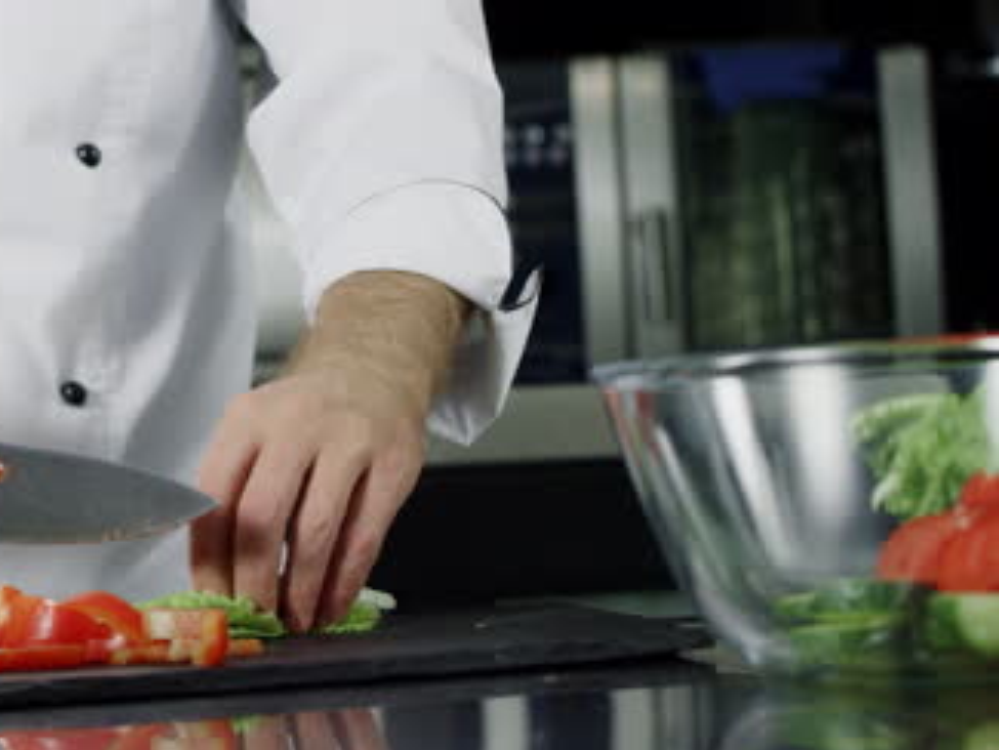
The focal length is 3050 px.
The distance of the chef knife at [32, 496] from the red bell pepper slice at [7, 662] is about 16 cm.
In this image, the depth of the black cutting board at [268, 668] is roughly 145 cm.
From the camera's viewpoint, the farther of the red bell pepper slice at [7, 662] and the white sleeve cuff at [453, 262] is the white sleeve cuff.
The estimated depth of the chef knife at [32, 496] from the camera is 164 cm.
